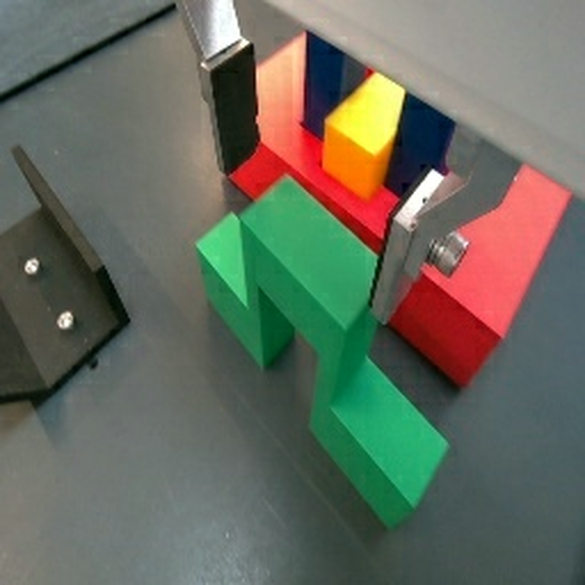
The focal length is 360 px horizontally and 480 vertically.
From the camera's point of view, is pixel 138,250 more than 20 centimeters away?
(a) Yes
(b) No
a
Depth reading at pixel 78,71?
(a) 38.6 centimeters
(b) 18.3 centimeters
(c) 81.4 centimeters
a
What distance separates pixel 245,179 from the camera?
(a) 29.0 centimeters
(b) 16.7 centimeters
a
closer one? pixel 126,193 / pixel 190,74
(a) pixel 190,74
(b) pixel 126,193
b
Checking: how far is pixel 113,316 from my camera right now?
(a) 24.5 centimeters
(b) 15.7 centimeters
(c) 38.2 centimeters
a
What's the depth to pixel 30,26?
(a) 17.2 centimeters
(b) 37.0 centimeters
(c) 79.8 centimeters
b
